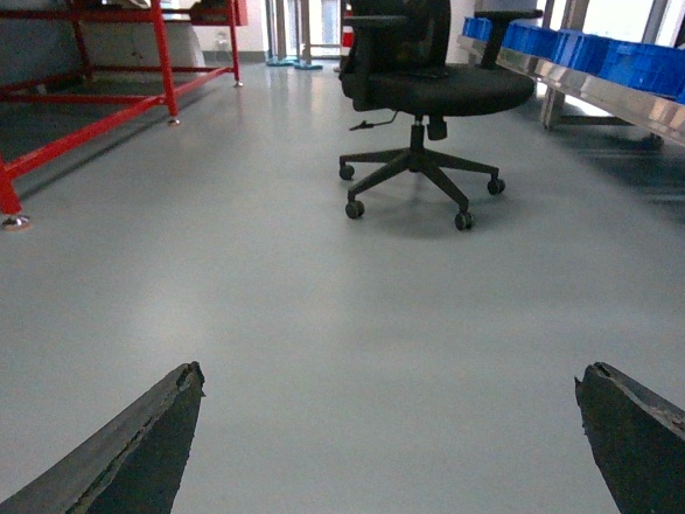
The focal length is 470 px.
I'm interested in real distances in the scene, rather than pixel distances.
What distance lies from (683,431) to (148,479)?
8.9 centimetres

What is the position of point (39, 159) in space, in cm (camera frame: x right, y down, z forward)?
(-108.1, -34.8, 166.5)

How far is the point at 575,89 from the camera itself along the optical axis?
6.527 feet

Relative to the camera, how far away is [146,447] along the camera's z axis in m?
0.079

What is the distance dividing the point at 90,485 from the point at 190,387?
0.031 m

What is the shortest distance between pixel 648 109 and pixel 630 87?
185 millimetres

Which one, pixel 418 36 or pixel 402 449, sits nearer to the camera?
pixel 402 449

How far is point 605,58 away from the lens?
1.926 meters

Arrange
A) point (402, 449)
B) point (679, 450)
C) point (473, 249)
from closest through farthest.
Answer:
point (679, 450) → point (402, 449) → point (473, 249)

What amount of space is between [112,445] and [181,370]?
23mm

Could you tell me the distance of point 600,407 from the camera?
0.089 metres

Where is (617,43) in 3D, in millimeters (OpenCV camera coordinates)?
(1035, -802, 1756)

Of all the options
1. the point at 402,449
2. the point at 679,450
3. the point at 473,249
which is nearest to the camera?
the point at 679,450

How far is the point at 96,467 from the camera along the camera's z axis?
6.9cm

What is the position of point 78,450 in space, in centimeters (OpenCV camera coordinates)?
(-4.2, 3.1, 7.3)

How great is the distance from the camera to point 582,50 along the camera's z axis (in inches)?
78.37

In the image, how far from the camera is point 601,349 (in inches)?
39.29

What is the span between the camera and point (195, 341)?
101.0 centimetres

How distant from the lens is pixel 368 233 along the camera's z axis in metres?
1.481

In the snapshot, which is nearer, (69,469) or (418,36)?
(69,469)

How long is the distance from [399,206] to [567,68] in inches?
43.97

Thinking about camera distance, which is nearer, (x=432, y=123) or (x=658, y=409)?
(x=658, y=409)

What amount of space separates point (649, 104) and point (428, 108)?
79.8cm
